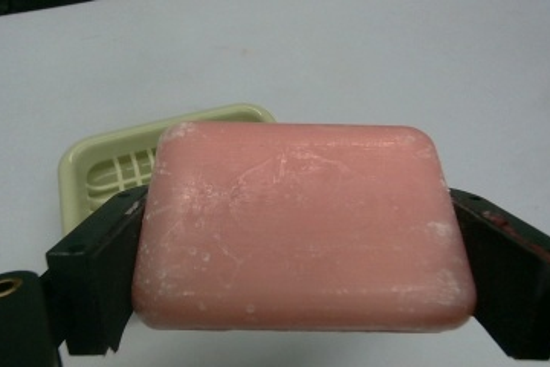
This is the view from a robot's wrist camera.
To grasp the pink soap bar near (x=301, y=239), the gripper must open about 5 cm.
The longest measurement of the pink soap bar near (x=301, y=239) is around 7 cm.
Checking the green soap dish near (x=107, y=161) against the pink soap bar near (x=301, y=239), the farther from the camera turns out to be the green soap dish.
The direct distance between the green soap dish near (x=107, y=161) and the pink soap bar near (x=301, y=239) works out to 15 cm.
